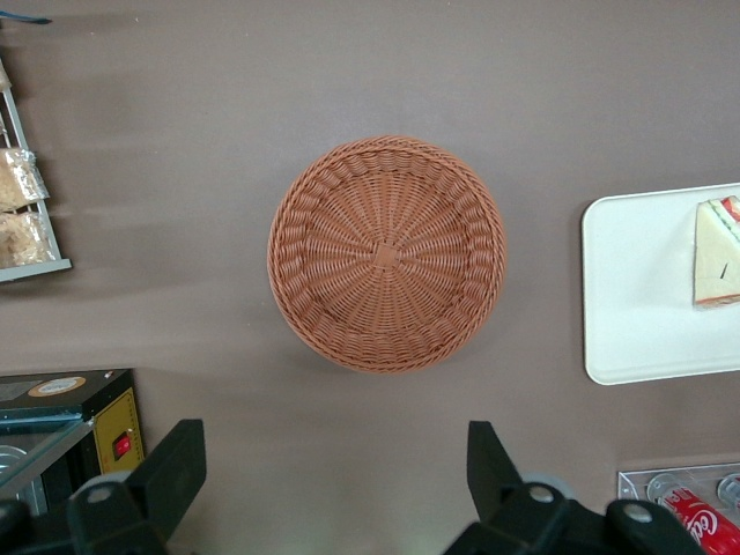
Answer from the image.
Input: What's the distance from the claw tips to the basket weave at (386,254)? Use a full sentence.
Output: Measured at the fingertips, my distance to the basket weave at (386,254) is 438mm.
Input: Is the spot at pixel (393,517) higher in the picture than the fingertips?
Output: No.
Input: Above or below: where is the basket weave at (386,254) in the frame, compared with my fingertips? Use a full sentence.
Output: The basket weave at (386,254) appears above the fingertips in the frame.
